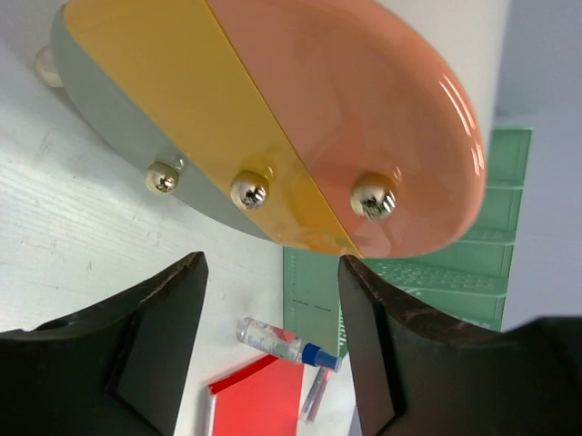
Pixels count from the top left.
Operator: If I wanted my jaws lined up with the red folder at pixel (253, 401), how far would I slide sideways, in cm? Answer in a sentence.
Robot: The horizontal offset in the image from the tool tip to the red folder at pixel (253, 401) is 3.5 centimeters left.
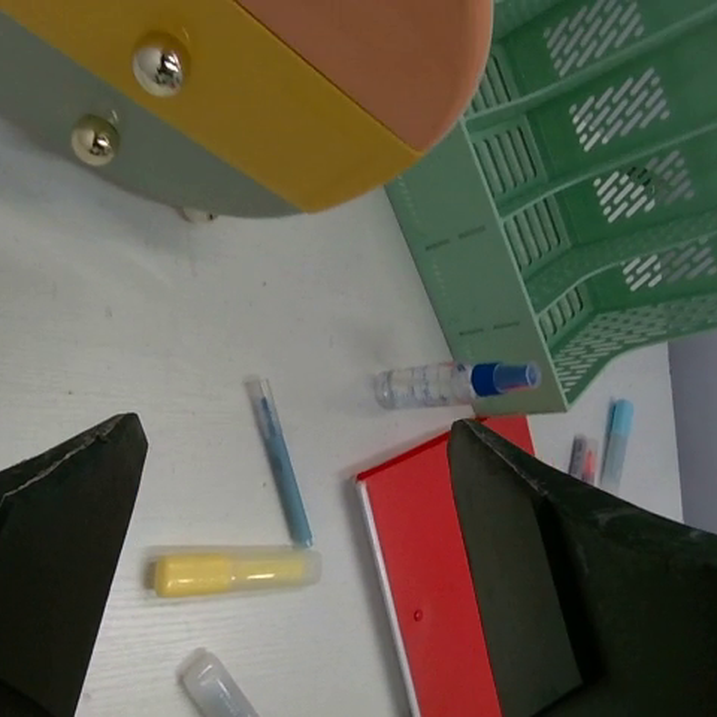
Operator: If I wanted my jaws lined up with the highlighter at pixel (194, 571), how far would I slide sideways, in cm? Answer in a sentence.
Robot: The horizontal offset in the image from the tool tip to the highlighter at pixel (194, 571) is 6.4 centimeters left.
